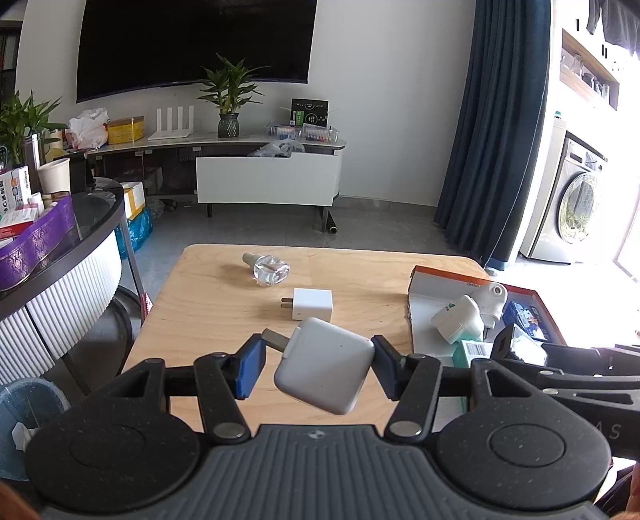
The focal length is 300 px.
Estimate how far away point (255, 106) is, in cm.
134.5
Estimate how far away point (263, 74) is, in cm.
120.7
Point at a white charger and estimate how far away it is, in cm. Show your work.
Location: (325, 362)
Edge pixels: (297, 398), (327, 322)
Size in pixels = sqrt((327 - 297)^2 + (398 - 322)^2) = 82 px
Physical size ≈ 3.7 cm
Distance from the camera = focal length * physical size / size in pixels = 300 * 3.7 / 82 = 13.5 cm
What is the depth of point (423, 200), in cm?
175.1
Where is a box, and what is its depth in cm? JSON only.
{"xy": [130, 129], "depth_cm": 114.9}
